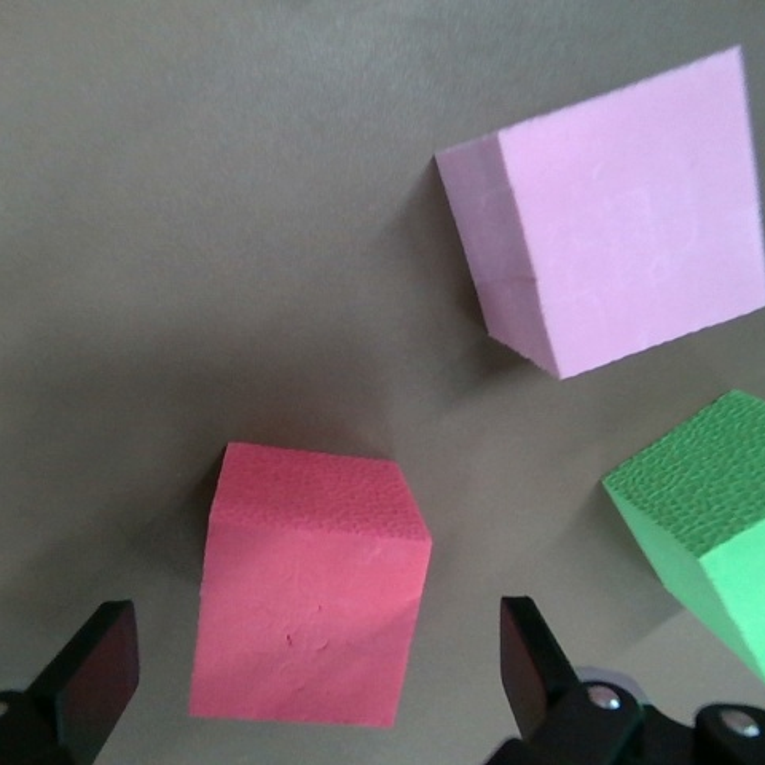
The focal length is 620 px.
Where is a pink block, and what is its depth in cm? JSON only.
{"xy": [609, 207], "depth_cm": 14.7}
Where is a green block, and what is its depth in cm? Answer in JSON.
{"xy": [754, 534], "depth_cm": 17.6}
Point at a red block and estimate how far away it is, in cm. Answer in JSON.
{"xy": [306, 582], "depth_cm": 16.0}
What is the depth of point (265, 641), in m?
0.163
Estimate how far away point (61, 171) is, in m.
0.185
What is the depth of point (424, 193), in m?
0.199
